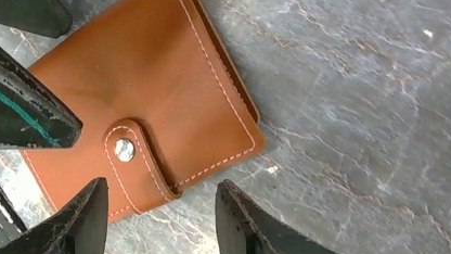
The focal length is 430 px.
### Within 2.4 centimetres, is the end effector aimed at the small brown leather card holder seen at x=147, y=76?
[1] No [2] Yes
[2]

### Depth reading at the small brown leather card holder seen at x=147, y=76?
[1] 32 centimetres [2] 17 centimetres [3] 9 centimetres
[2]

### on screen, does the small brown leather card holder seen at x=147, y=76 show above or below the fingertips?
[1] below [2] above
[2]

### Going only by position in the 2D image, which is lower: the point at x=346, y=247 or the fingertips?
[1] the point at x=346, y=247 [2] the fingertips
[1]

